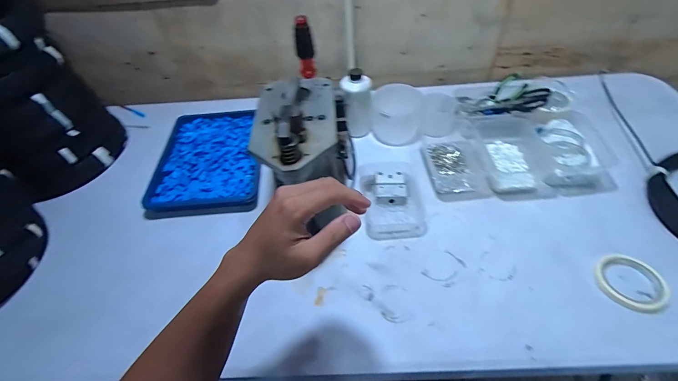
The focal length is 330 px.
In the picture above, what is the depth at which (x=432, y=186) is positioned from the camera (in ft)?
2.29

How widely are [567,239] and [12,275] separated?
0.96 m

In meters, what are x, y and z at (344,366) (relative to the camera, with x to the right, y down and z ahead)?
(0.008, 0.263, 0.491)

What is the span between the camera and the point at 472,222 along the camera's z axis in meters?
0.65

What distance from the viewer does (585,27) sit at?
3.193 feet

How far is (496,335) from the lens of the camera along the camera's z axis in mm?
497

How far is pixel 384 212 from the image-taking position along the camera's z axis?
0.66 metres

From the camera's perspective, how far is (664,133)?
2.419ft

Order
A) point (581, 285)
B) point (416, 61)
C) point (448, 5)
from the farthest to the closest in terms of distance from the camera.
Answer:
point (416, 61), point (448, 5), point (581, 285)

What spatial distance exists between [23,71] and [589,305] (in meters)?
1.06

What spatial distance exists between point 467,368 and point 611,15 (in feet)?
3.53

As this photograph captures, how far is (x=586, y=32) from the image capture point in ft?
3.23

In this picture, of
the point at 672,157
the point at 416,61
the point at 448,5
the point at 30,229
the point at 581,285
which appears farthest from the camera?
the point at 416,61

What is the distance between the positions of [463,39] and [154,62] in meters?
0.90

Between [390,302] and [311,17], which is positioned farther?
[311,17]

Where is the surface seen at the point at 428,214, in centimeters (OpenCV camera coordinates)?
(17.9, 4.9, 65.7)

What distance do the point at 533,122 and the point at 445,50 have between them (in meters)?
0.39

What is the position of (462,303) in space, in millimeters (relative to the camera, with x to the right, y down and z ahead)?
(201, 184, 536)

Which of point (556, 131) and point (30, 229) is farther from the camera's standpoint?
point (556, 131)

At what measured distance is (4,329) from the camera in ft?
1.75

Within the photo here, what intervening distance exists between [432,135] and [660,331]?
0.53 metres

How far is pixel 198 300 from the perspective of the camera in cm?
34.6

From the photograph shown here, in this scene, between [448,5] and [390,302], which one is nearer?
[390,302]
